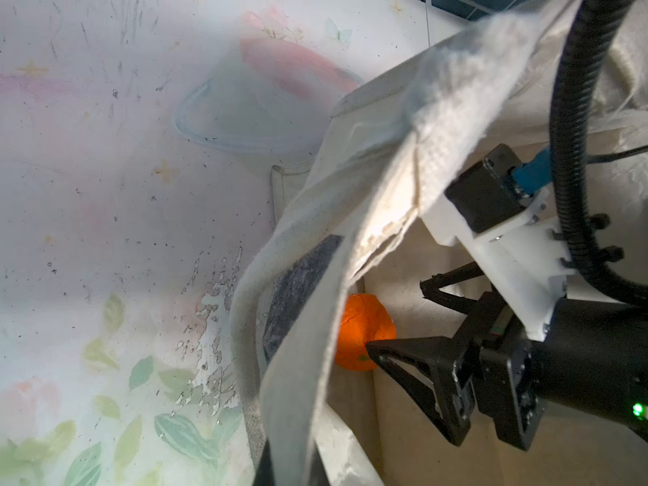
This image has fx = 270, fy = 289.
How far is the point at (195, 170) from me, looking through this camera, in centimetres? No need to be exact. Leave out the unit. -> 27
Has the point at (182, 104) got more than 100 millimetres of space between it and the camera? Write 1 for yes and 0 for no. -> 1
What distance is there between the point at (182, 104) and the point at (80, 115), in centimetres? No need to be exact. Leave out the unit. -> 9
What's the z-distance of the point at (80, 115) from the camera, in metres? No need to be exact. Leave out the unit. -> 0.23
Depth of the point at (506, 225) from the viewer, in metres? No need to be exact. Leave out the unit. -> 0.15
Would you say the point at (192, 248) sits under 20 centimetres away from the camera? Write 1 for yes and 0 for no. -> 0
